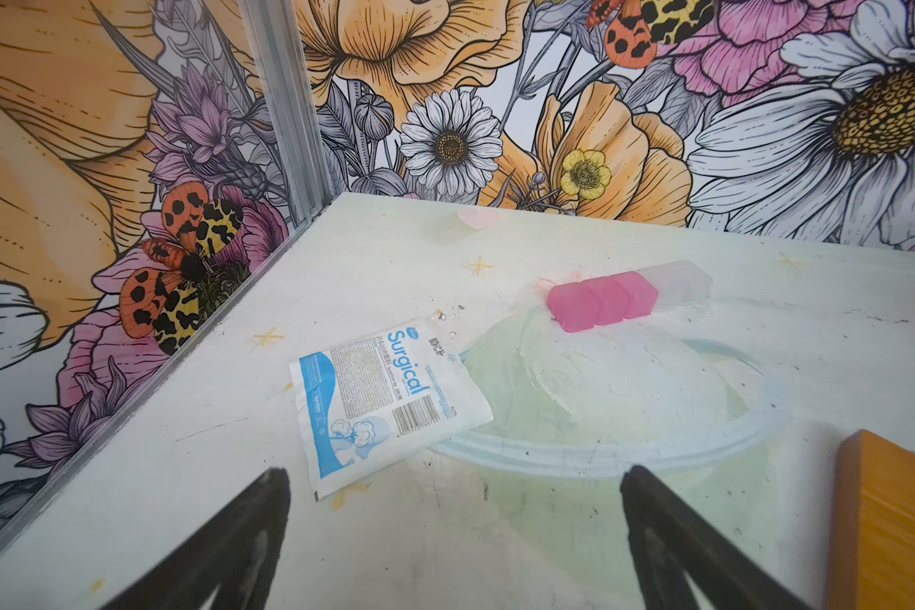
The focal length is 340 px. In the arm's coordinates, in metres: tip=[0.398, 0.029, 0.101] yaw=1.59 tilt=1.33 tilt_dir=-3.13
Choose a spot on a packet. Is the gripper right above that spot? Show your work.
Packet: pixel (382, 401)
Going straight down, the gripper lands at: (454, 583)
Gap right in the picture ≈ -0.047 m
Gap up in the picture ≈ 0.087 m
Picture right, in the arm's axes = (cos(yaw), sin(yaw)) = (cos(1.59), sin(1.59)) = (-0.019, 1.000)
Picture up, in the arm's axes = (-sin(yaw), cos(yaw)) = (-1.000, -0.019)
Move = gap right * picture right + gap up * picture up = -0.047 * (-0.019, 1.000) + 0.087 * (-1.000, -0.019) = (-0.086, -0.049) m
Target = tip + move = (0.398, 0.029) + (-0.086, -0.049) = (0.312, -0.020) m
Distance to move = sqrt((-0.086)^2 + (-0.049)^2) = 0.099 m
Lined up (within 0.02 m)? 0.099 >= 0.02, so no
